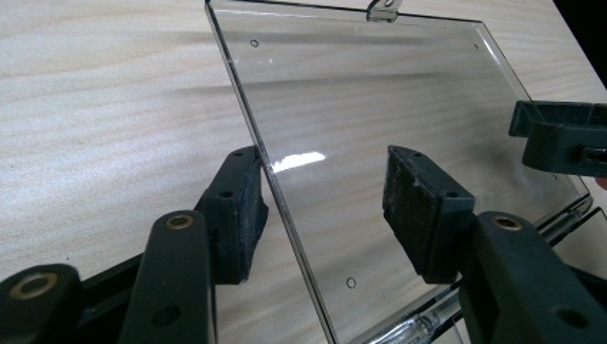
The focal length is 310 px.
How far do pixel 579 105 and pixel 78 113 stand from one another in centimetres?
25.4

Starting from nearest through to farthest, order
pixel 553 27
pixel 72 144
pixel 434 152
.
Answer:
pixel 72 144 → pixel 434 152 → pixel 553 27

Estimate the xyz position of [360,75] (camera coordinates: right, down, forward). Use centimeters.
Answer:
(3.4, -5.9, 18.8)

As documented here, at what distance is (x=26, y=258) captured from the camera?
93mm

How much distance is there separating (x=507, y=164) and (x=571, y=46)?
0.925 feet

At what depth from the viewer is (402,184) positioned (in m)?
0.086

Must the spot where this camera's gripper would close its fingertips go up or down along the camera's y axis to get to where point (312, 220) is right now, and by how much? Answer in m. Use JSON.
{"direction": "down", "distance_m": 0.020}

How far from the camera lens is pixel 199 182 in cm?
12.3

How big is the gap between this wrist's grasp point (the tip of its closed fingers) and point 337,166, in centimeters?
4.6

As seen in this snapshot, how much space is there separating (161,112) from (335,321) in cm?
11.2

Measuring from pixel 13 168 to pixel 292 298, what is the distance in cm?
10.6

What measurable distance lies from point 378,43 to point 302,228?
0.141 metres

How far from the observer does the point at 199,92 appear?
0.137m

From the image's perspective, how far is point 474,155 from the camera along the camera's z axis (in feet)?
0.695

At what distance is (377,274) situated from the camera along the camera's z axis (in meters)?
0.145

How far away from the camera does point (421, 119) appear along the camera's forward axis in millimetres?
200

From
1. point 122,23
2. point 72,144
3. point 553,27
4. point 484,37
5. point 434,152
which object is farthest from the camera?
point 553,27

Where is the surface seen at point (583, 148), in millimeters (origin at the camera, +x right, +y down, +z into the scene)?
(130, -11, 143)

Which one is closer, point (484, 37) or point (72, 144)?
point (72, 144)

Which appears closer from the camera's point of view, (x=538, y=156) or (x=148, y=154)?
(x=148, y=154)

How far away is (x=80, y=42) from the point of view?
12.1 centimetres

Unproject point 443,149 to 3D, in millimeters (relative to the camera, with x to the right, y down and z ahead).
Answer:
(89, -14, 199)

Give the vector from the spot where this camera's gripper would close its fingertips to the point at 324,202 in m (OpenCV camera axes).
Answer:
(0.000, 0.012, 0.034)

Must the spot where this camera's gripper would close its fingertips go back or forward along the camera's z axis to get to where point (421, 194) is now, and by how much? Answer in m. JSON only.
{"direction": "back", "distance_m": 0.036}

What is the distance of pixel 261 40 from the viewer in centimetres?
16.2

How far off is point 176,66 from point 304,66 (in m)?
0.066

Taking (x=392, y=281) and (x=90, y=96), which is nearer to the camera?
(x=90, y=96)
